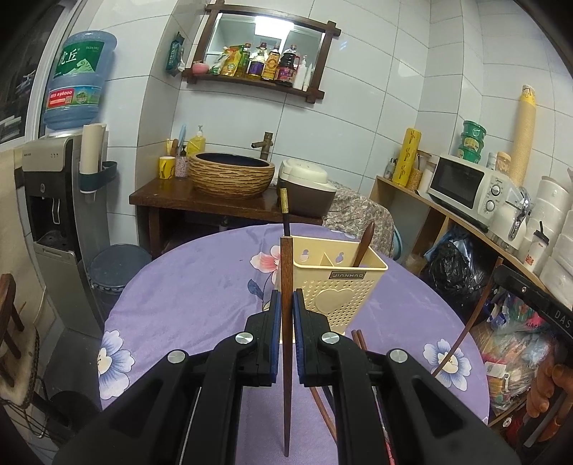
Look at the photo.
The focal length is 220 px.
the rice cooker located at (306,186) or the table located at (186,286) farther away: rice cooker
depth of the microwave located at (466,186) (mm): 745
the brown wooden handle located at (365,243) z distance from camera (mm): 323
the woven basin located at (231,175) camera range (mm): 768
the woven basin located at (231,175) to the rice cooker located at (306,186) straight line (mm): 278
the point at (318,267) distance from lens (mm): 247
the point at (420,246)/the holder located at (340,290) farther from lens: point at (420,246)
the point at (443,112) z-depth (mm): 916
